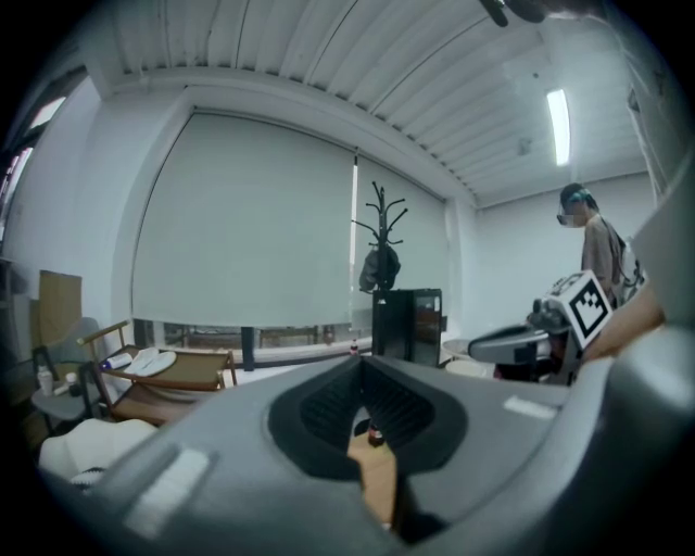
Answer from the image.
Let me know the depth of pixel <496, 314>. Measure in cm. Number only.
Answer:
233.0
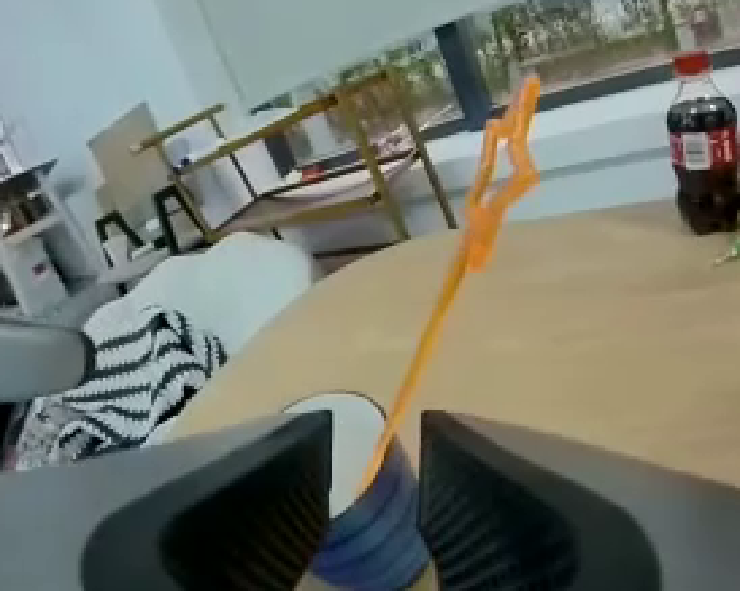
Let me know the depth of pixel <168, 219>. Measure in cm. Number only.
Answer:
120.5
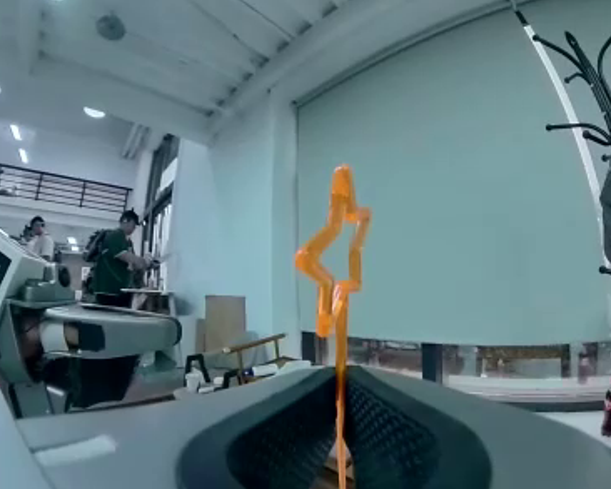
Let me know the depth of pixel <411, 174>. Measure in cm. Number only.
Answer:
121.6
